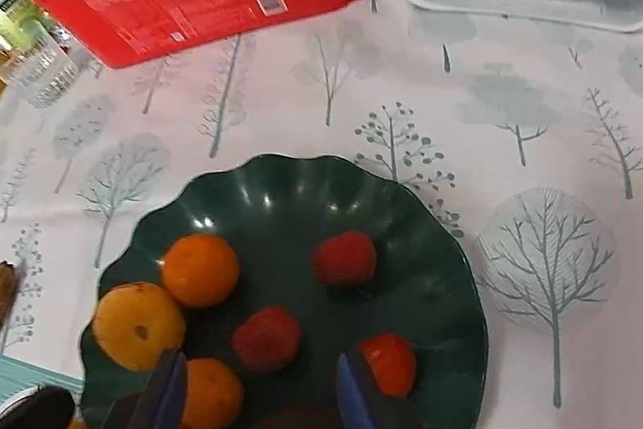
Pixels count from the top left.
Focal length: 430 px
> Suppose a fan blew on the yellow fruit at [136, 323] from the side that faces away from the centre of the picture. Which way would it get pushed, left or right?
right
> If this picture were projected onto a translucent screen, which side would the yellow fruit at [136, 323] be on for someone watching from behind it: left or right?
right
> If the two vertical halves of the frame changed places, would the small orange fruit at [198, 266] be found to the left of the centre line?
no
